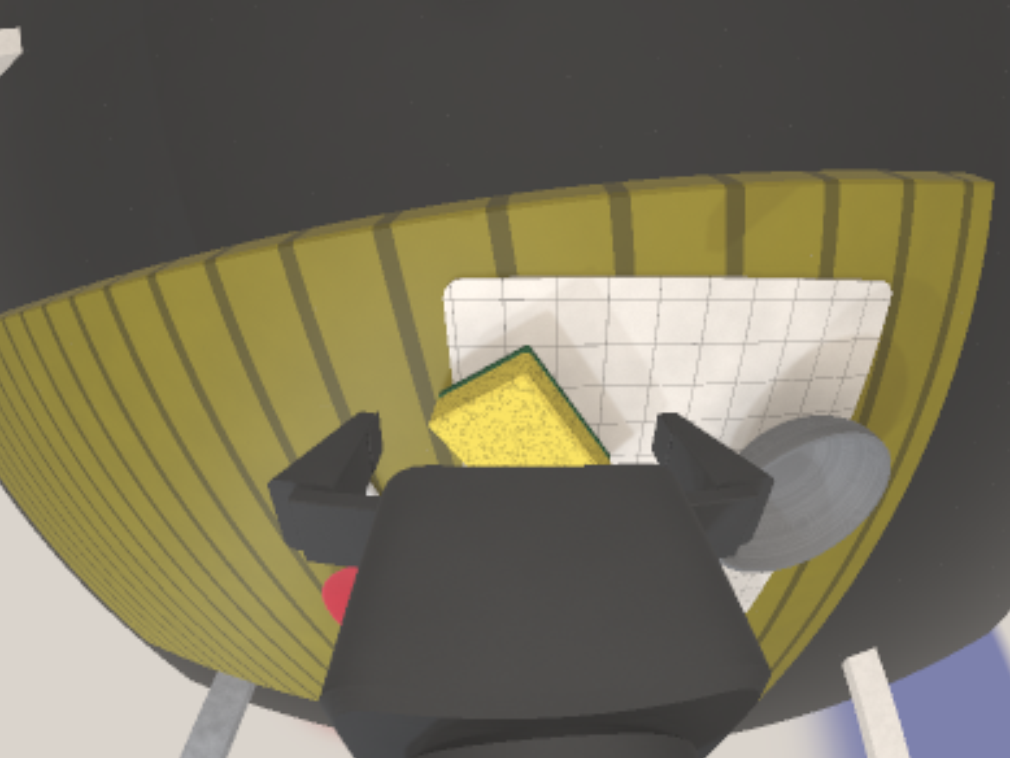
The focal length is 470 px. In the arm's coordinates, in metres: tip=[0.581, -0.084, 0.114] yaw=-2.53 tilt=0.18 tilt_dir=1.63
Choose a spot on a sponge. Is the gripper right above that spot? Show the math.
Sponge: pixel (515, 419)
Where the gripper would land: (527, 334)
Gap right in the image ≈ -0.003 m
Gap up in the image ≈ -0.030 m
Image right, in the arm's axes = (cos(yaw), sin(yaw)) = (cos(-2.53), sin(-2.53)) = (-0.819, -0.574)
Image up, in the arm's axes = (-sin(yaw), cos(yaw)) = (0.574, -0.819)
Move = gap right * image right + gap up * image up = -0.003 * (-0.819, -0.574) + (-0.030) * (0.574, -0.819) = (-0.015, 0.026) m
Goal = tip + move = (0.581, -0.084) + (-0.015, 0.026) = (0.566, -0.058) m
Length of the move = sqrt((-0.015)^2 + 0.026^2) = 0.030 m
Lined up (within 0.02 m)? 0.030 >= 0.02, so no
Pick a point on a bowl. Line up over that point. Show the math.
Bowl: pixel (811, 489)
Where the gripper would land: (527, 334)
Gap right in the image ≈ 0.201 m
Gap up in the image ≈ -0.105 m
Image right, in the arm's axes = (cos(yaw), sin(yaw)) = (cos(-2.53), sin(-2.53)) = (-0.819, -0.574)
Image up, in the arm's axes = (-sin(yaw), cos(yaw)) = (0.574, -0.819)
Move = gap right * image right + gap up * image up = 0.201 * (-0.819, -0.574) + (-0.105) * (0.574, -0.819) = (-0.225, -0.029) m
Goal = tip + move = (0.581, -0.084) + (-0.225, -0.029) = (0.356, -0.113) m
Length of the move = sqrt((-0.225)^2 + (-0.029)^2) = 0.227 m
Lined up already (within 0.02 m)? 0.227 >= 0.02, so no
